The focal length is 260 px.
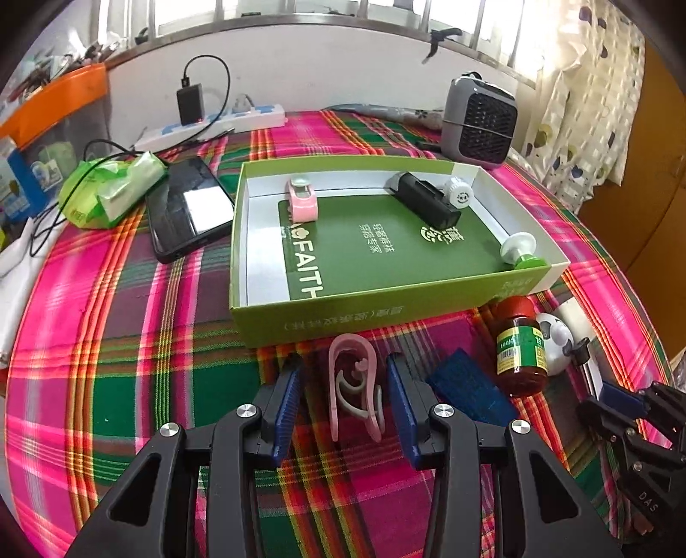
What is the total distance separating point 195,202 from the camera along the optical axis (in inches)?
7.56

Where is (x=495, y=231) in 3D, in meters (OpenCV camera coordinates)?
(0.147, -0.058, 0.217)

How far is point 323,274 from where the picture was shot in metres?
0.162

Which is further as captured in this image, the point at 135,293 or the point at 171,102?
the point at 171,102

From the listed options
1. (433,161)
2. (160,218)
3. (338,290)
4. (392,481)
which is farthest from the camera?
(433,161)

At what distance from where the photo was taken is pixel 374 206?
0.704 ft

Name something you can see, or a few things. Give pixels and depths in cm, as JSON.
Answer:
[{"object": "pink gadget", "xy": [302, 201], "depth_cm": 17.6}]

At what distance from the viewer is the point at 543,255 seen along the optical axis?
18.0 cm

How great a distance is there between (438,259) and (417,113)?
377 millimetres

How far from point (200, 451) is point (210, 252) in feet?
0.461

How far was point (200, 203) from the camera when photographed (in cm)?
19.1

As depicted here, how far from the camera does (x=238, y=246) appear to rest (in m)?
0.137

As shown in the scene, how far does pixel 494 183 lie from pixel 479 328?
0.167 metres

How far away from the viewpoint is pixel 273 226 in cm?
18.7

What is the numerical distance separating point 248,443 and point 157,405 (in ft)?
0.250

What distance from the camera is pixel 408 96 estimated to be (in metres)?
0.447

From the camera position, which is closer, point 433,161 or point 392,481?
point 392,481

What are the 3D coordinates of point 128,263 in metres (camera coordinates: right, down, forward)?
(-0.167, -0.022, 0.157)
